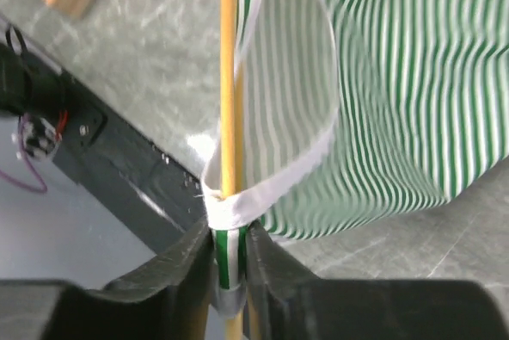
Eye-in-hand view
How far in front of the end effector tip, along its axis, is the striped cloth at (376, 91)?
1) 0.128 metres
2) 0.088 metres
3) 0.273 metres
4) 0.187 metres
4)

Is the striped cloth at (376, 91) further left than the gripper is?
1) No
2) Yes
1)

